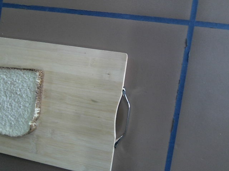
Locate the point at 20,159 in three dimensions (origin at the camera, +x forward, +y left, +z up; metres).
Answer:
(0.354, 0.203, -0.160)

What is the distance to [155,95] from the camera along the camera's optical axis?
12.50 inches

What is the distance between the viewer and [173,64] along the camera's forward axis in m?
0.313

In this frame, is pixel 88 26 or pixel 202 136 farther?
pixel 88 26

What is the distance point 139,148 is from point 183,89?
0.460 feet

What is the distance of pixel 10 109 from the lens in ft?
1.112

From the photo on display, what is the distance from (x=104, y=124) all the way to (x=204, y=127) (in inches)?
7.33

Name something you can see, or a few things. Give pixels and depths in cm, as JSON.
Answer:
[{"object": "metal handle", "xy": [128, 111], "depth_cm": 32.3}]

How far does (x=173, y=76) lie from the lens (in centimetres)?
31.3

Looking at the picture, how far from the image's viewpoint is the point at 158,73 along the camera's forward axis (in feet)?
1.039

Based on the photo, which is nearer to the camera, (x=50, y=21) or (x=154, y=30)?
(x=154, y=30)

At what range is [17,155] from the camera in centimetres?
34.6

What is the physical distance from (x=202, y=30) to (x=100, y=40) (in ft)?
0.628

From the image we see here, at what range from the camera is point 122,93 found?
1.044ft

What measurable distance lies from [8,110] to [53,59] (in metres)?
0.142

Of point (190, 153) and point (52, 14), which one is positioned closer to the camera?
point (190, 153)

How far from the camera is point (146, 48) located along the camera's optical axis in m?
0.320

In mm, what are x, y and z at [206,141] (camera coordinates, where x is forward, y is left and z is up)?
(304, -169, -104)
